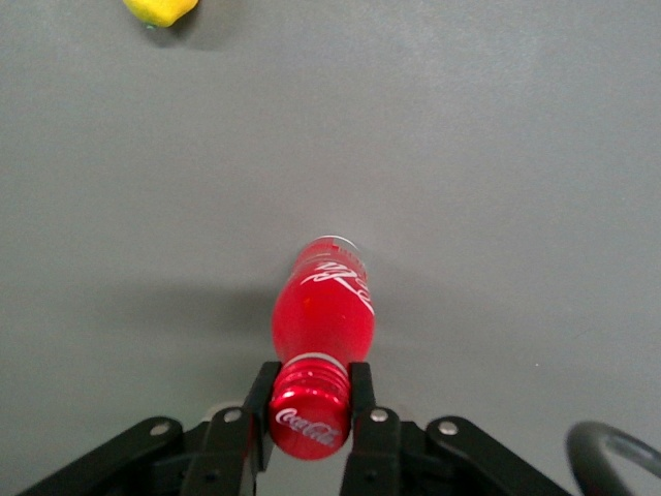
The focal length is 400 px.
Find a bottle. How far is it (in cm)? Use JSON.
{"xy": [322, 324], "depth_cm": 15.7}
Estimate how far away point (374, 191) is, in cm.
29.2
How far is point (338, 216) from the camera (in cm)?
29.6
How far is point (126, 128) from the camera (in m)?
0.28
